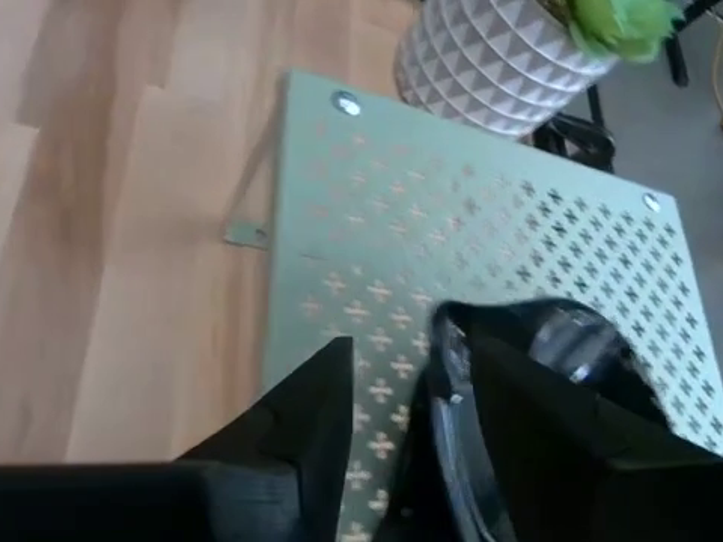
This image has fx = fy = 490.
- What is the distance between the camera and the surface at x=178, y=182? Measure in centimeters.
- I'd say 28.3 cm.
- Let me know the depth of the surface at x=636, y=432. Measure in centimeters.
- About 6.2 cm.
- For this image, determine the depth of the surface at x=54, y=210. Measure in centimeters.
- About 25.1 cm from the camera.
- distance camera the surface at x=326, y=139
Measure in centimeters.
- 16.9 cm or so.
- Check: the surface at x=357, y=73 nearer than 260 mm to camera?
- No
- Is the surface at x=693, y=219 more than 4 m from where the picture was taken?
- No
